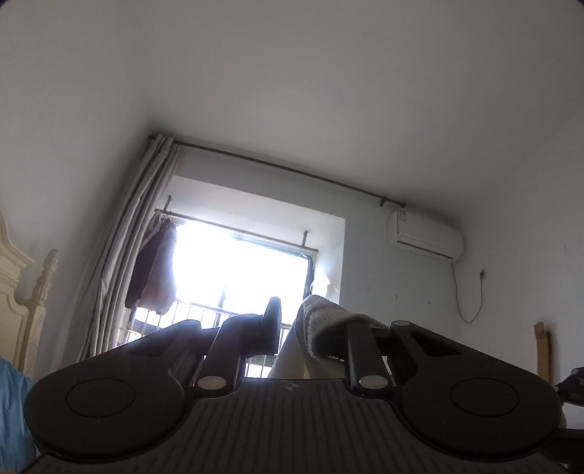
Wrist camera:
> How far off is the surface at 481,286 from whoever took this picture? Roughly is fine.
1.9 m
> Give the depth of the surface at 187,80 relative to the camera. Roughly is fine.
1.6 m
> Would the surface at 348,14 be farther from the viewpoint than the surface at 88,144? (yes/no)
no
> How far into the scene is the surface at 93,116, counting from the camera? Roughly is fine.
1.2 m
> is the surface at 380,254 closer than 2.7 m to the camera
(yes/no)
yes
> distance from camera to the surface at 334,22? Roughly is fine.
1.1 m
